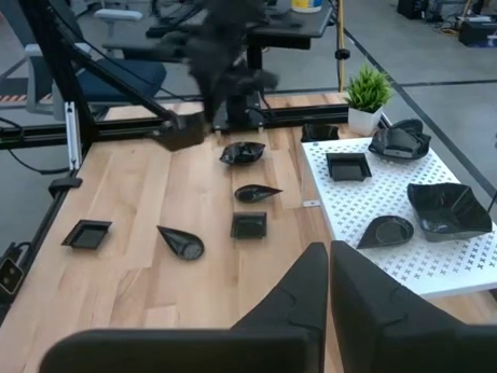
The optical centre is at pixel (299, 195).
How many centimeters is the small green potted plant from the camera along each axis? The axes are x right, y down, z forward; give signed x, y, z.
(16.9, -24.6, 81.0)
